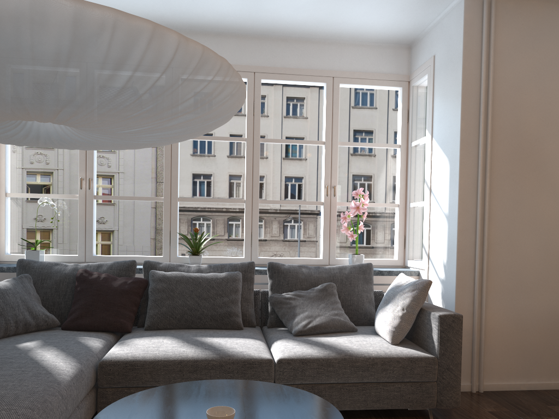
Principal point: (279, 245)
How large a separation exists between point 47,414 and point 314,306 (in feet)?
6.11

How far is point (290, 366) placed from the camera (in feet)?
8.83

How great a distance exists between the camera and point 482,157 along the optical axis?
11.1ft

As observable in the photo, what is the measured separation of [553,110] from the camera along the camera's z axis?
346 cm

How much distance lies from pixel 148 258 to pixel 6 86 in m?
2.89

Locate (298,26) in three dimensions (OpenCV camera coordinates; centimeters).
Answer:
(15, -179, 393)

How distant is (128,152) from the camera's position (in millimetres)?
58280

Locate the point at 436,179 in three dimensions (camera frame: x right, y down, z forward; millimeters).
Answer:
(1218, -513, 3747)

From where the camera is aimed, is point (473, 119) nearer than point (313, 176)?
Yes

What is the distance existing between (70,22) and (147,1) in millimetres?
2790

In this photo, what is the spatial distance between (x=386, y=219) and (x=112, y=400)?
5187 cm

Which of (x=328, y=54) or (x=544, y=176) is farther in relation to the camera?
(x=328, y=54)

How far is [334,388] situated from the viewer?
108 inches

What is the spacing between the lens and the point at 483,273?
11.2 feet

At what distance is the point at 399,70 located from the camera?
429 cm

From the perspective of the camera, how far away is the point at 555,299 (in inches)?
138

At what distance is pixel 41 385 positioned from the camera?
6.79 feet

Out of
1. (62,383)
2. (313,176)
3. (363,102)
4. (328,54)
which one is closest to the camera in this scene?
(62,383)

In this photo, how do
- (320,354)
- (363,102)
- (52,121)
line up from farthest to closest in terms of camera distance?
(363,102) > (320,354) > (52,121)

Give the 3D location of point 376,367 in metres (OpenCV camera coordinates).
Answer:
(0.55, 0.69, 2.75)

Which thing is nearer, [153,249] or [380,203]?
[380,203]

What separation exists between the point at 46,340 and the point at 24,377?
0.74m

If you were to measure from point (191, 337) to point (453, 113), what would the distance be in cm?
241
